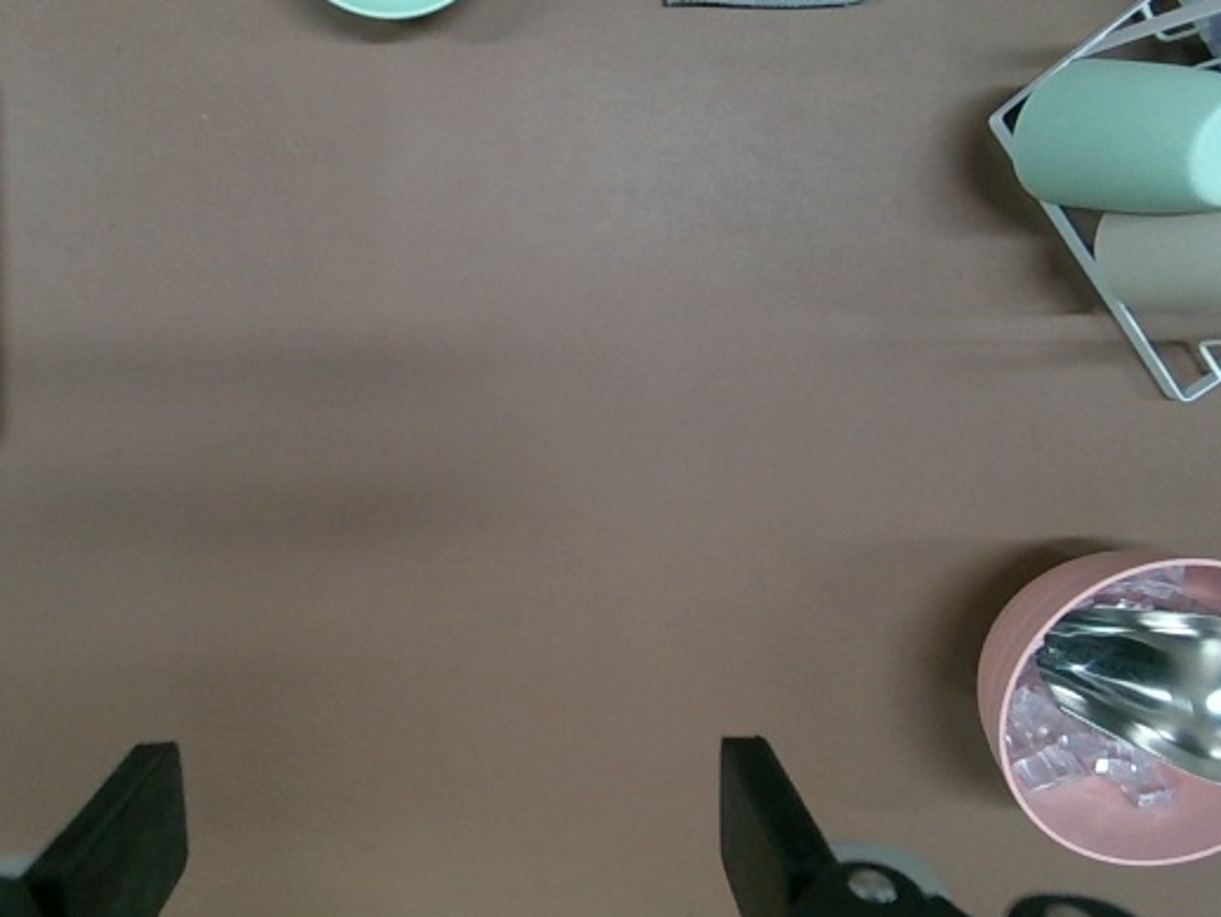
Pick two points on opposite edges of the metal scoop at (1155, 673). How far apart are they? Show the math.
Physical size: about 9.1 cm
Opposite edges: (1144, 750), (1166, 608)
Apparent size = sqrt((1166 - 1144)^2 + (750 - 608)^2) = 144 px
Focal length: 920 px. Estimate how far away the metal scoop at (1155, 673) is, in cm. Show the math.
Depth = focal length * physical size / apparent size = 920 * 9.1 / 144 = 58.1 cm
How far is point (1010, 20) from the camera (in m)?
0.542
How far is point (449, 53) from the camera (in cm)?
54.7
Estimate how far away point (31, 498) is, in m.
0.601
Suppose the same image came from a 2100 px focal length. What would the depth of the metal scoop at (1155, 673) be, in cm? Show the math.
Depth = focal length * physical size / apparent size = 2100 * 9.1 / 144 = 132.7 cm
